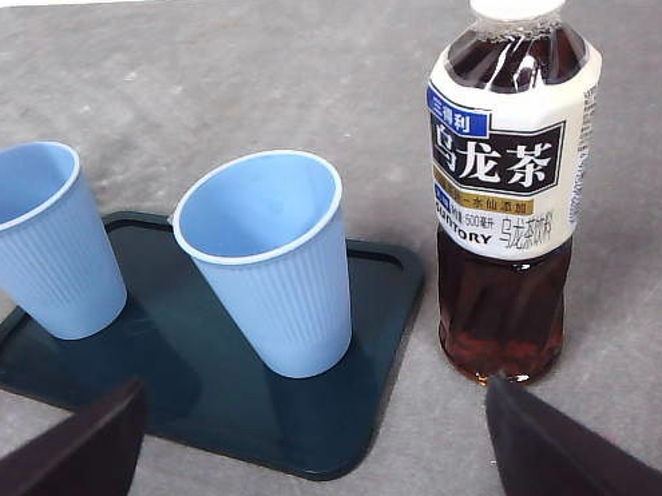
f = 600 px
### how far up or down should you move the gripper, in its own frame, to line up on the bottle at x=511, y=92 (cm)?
In the tool frame, the vertical correction needed to align with the bottle at x=511, y=92 is 4.9 centimeters up.

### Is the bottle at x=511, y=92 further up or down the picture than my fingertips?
The bottle at x=511, y=92 is further up in the picture.

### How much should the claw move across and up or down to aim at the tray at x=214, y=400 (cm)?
Go 5.7 centimeters to the left and 12.6 centimeters down.

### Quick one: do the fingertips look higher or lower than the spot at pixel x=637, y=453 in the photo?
In the photo, the fingertips appear higher than the spot at pixel x=637, y=453.

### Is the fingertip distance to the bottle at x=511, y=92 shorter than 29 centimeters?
Yes.

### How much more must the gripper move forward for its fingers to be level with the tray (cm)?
17.8 centimeters or so.

